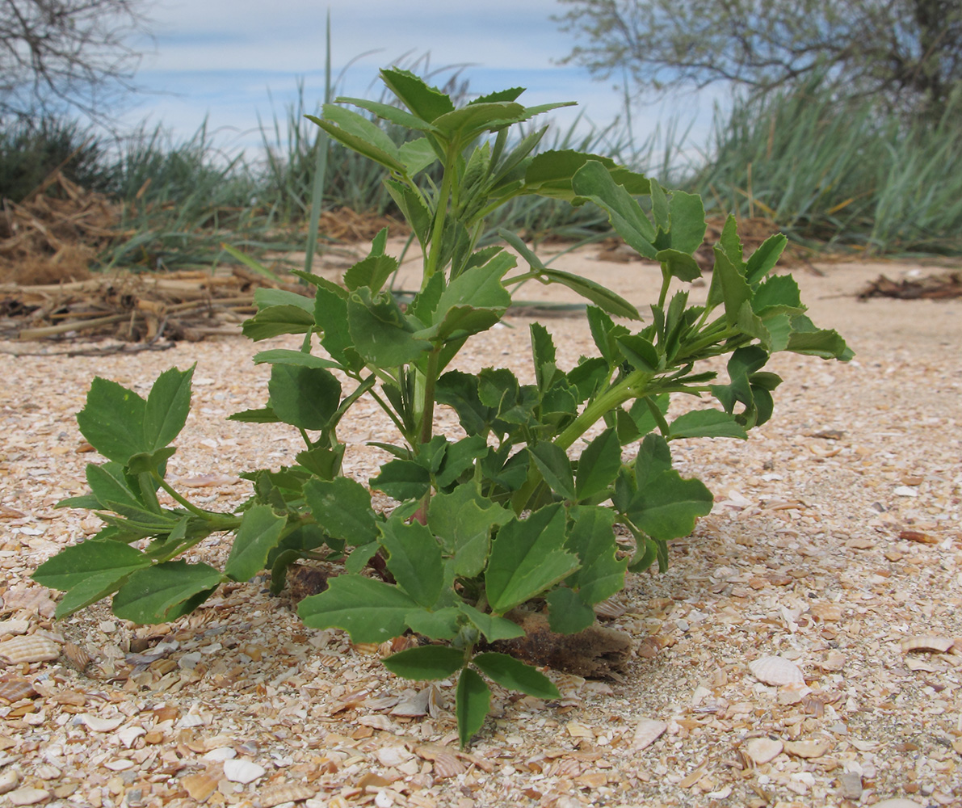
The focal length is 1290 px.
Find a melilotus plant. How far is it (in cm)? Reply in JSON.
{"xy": [513, 439], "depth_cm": 37.7}
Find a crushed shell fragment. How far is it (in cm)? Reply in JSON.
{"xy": [776, 671], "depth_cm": 37.7}
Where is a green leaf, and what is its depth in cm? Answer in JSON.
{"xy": [568, 167], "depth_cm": 36.2}
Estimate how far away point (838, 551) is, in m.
0.460
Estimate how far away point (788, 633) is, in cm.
39.8
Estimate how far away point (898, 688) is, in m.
0.372
